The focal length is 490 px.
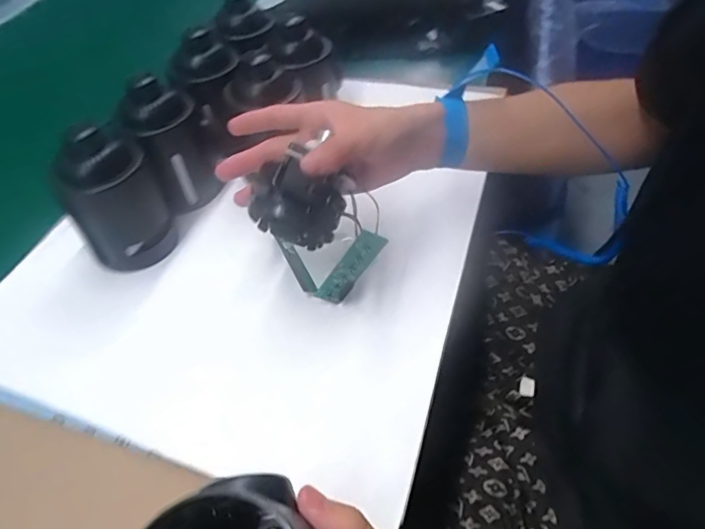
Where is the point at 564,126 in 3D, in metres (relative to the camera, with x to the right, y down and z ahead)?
(0.173, -0.112, 0.400)

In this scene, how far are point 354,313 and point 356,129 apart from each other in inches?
5.82

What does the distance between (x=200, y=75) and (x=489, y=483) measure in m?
0.460

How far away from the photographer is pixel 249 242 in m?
0.460

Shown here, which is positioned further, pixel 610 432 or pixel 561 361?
pixel 561 361

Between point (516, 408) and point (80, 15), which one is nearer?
point (516, 408)

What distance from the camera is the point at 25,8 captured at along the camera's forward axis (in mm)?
918

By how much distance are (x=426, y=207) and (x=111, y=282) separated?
299mm

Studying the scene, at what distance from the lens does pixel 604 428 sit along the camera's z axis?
362 millimetres

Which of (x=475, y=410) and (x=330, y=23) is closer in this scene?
(x=475, y=410)

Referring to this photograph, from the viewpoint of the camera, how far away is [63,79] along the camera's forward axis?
1.106 meters

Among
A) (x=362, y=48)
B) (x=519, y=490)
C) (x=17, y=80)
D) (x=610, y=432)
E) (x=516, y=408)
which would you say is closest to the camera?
(x=610, y=432)

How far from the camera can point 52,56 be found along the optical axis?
1.036 m

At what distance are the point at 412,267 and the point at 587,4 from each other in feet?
6.684

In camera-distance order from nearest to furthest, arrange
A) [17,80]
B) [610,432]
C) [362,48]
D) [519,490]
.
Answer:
1. [610,432]
2. [519,490]
3. [362,48]
4. [17,80]

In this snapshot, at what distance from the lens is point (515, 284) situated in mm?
490

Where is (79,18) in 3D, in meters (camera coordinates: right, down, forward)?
(-0.567, -0.511, 1.020)

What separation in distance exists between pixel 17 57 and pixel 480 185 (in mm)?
960

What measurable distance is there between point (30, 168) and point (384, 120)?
932 mm

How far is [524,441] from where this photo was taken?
0.414 m

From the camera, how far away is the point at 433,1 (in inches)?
30.40

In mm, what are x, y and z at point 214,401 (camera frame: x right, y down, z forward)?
(-110, 109, 391)

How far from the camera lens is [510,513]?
0.396 meters
